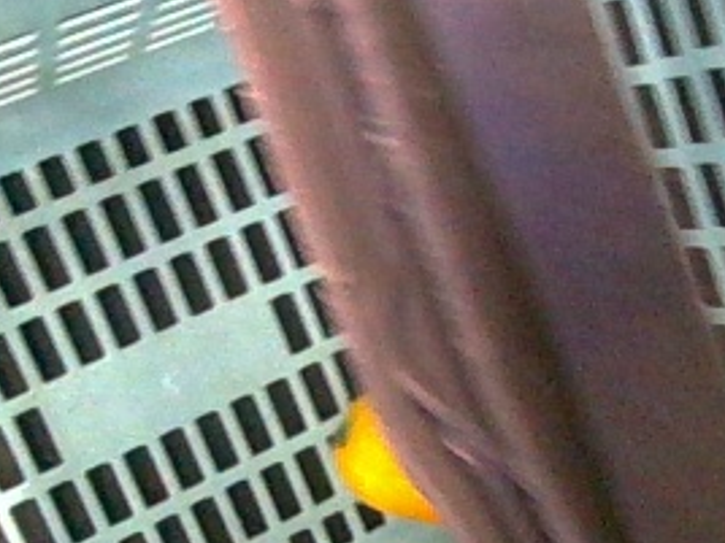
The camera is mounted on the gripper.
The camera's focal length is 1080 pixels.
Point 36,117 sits 34.3 centimeters from the camera.
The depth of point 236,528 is 37.3 centimeters.
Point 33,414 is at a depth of 35.3 centimeters.
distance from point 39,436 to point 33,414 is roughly 0.7 centimeters
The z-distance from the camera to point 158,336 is 36.5 centimeters.
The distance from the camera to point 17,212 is 35.0 centimeters.
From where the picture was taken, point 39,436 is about 35.3 centimeters away.
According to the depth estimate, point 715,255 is 32.3 centimeters from the camera.
